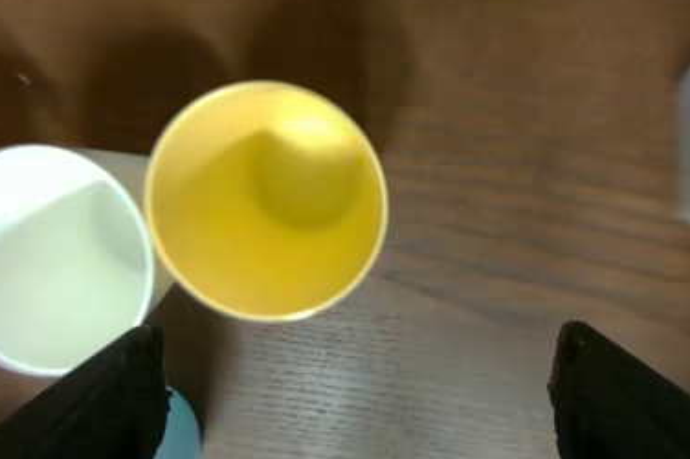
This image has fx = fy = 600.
the pale white cup @ <41, 250> forward offset from the gripper tips along the tool axis:
12.3 centimeters
the pale white cup @ <41, 250> L/R of the gripper:
left
the yellow cup @ <265, 180> left-right relation to gripper:
left
